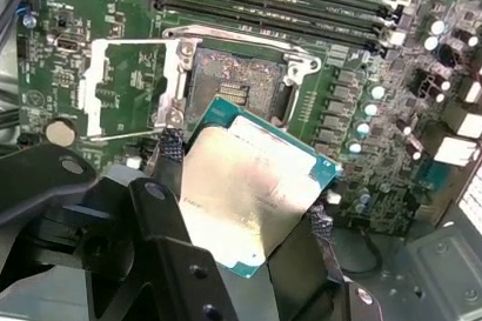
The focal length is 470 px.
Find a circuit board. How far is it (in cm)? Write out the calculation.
Position in the image: (312, 40)
Edges: (21, 92), (455, 92)
Apparent span = 455 − 21 = 434 px
Actual span ≈ 28.9 cm
Depth = focal length × actual span / apparent span = 470 × 28.9 / 434 = 31.3 cm
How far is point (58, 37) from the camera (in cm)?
29.1
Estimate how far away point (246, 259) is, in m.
0.154
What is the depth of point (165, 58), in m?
0.298
